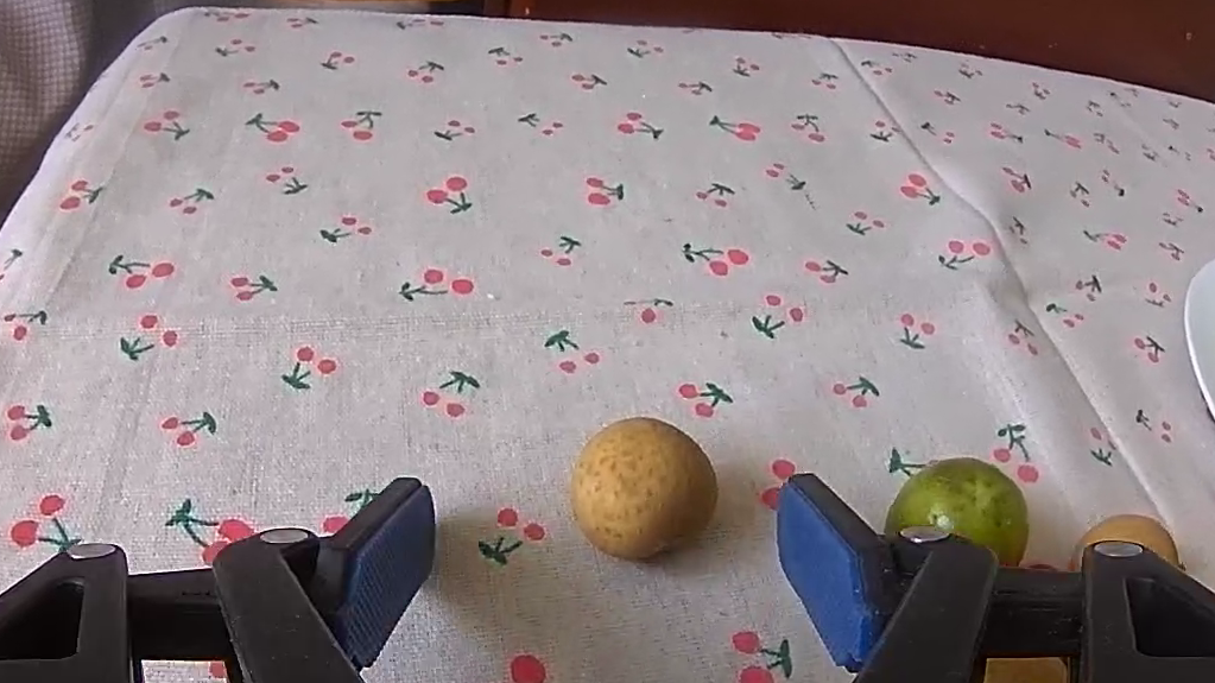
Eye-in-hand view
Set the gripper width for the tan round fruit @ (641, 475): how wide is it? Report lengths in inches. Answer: 1.0 in
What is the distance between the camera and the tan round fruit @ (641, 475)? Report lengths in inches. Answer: 6.1 in
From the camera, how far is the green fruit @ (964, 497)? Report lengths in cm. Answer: 15.3 cm
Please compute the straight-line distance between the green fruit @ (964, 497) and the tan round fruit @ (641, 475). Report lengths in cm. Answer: 6.1 cm
